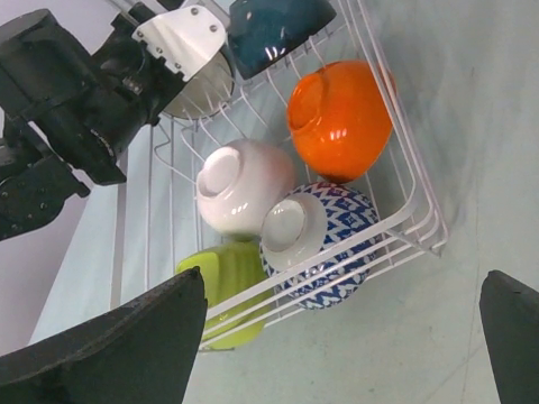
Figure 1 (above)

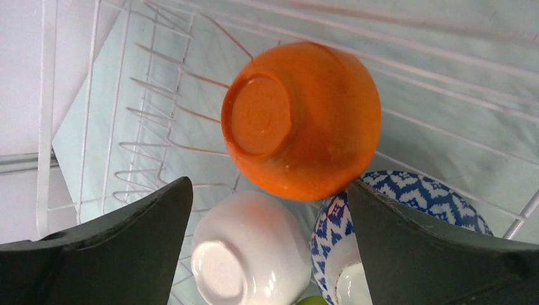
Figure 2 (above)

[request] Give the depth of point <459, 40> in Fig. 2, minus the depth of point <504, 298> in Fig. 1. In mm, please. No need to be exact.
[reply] 57
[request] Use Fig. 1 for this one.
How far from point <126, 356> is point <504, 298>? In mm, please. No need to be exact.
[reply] 91
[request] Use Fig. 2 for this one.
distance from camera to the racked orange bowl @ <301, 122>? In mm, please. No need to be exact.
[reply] 144
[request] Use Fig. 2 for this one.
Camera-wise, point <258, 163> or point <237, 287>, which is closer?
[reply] point <258, 163>
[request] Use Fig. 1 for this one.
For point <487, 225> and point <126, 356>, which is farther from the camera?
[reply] point <487, 225>
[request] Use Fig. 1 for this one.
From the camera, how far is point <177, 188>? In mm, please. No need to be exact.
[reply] 680
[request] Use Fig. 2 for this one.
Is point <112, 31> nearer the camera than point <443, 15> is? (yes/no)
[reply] no
